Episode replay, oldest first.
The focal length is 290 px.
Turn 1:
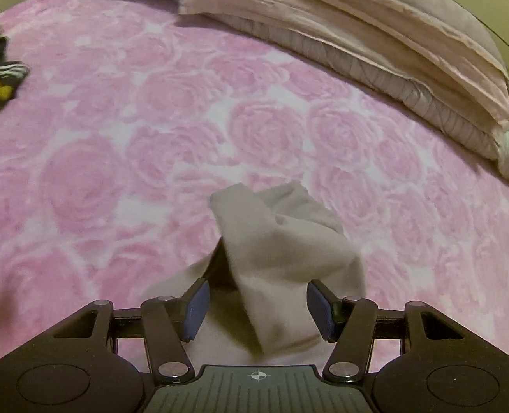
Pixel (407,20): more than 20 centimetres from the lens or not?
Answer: Yes.
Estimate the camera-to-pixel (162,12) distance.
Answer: 55.2 centimetres.
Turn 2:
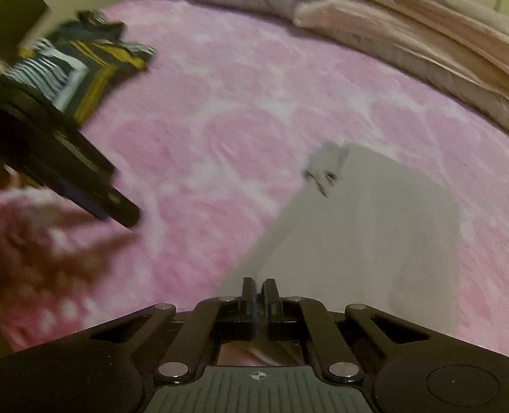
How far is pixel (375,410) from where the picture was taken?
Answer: 4.3 centimetres.
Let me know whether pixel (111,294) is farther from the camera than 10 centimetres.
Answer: Yes.
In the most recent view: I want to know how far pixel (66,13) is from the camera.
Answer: 112.1 centimetres.
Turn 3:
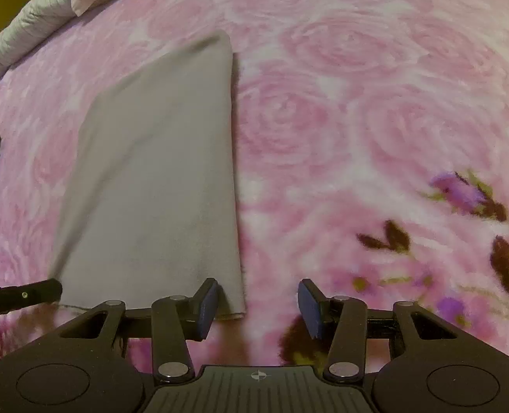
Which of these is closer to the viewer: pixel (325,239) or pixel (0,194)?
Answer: Pixel (325,239).
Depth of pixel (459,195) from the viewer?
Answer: 16.5 centimetres.
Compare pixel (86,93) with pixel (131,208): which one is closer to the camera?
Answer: Pixel (131,208).
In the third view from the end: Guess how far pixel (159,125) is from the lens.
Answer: 36.4 centimetres.
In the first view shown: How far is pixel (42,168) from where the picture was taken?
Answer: 28.6 centimetres.
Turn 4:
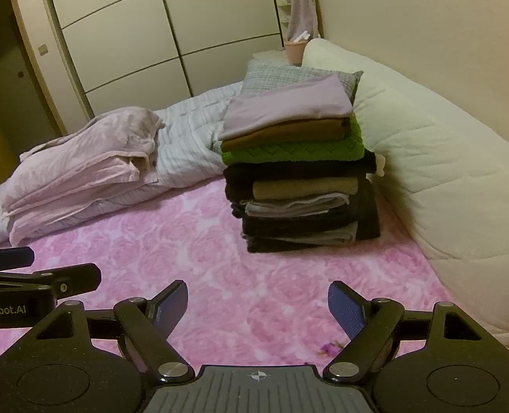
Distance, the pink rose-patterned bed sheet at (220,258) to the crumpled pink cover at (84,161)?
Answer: 62.0 centimetres.
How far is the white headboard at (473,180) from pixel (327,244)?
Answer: 37.8 centimetres.
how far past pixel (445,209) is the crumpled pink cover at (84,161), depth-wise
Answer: 39.6 centimetres.
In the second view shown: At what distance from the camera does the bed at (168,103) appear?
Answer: 37.7 centimetres.
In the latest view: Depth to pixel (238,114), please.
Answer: 58.9 centimetres.
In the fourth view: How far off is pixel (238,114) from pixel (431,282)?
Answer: 56.0 centimetres.
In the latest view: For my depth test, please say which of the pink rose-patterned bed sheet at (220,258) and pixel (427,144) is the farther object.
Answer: The pink rose-patterned bed sheet at (220,258).
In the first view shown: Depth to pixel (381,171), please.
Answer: 42.7 centimetres.
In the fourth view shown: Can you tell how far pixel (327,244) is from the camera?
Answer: 70.3 centimetres.
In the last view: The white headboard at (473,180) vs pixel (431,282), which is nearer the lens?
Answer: The white headboard at (473,180).
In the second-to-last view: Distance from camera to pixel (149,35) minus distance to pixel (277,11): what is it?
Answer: 6.4 centimetres.
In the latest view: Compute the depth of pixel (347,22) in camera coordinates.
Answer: 104.9 centimetres.
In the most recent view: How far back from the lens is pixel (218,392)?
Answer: 5.0 centimetres.
